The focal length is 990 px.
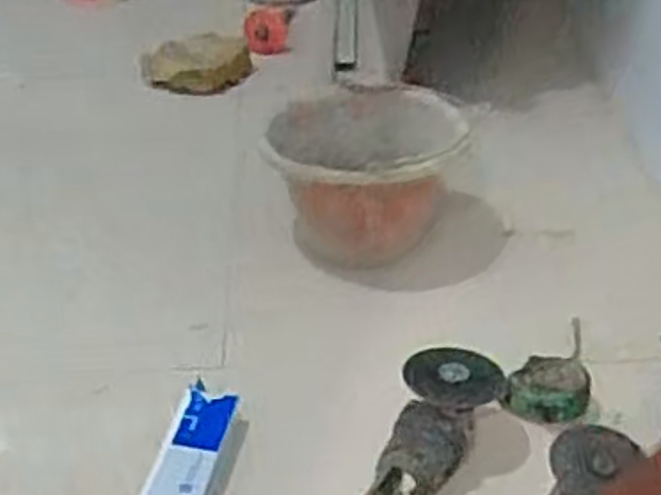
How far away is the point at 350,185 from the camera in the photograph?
1171 mm

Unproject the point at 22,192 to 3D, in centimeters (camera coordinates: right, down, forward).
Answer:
(-50.7, -8.8, 160.5)

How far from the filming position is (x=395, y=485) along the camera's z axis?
0.91 m

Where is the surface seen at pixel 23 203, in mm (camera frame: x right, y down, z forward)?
(-503, -70, 1601)

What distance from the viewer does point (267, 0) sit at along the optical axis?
1945 mm

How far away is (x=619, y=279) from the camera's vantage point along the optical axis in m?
1.38

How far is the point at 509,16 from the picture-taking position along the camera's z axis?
5.096 ft

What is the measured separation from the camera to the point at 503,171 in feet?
4.19

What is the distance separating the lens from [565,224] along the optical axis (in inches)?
52.91

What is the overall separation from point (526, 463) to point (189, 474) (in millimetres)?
342

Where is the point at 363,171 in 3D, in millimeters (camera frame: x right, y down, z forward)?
(34, -85, 1203)

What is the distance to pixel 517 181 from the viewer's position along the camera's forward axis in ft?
4.27

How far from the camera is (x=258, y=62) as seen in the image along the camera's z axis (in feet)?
5.96

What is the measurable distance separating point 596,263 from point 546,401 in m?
0.36
